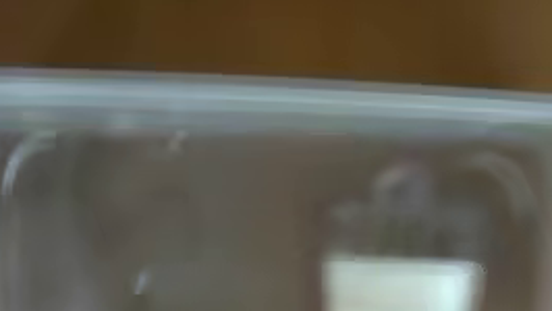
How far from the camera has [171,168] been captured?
0.37 metres

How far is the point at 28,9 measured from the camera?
1.282 feet

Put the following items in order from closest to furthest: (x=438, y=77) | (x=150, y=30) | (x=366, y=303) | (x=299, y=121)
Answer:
(x=366, y=303) < (x=438, y=77) < (x=299, y=121) < (x=150, y=30)

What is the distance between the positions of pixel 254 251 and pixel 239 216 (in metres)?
0.02

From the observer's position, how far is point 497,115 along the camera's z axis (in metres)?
0.32

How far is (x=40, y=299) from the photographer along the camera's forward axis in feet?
1.28

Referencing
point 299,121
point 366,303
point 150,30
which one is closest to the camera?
point 366,303

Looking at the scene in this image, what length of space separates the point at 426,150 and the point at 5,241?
233 millimetres

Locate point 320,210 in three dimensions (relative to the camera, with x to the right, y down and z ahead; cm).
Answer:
(2.3, 2.8, 34.3)

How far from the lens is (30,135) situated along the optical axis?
39.1 cm

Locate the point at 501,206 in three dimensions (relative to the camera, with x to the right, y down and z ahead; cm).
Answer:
(11.0, 2.4, 31.5)

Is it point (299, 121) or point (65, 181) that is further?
point (65, 181)

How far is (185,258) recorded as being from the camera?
0.36 metres

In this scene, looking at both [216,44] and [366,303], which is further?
[216,44]

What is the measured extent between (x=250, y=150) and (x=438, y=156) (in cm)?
9.6

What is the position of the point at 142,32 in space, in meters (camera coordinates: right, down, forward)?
(-0.065, -0.061, 0.372)

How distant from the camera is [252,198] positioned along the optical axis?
1.161ft

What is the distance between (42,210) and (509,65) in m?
0.26

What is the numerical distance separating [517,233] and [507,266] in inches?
0.68

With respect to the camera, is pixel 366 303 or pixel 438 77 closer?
pixel 366 303

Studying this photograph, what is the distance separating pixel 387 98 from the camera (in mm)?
333

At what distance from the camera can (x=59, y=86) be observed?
1.266 feet

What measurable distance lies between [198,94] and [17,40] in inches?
4.00
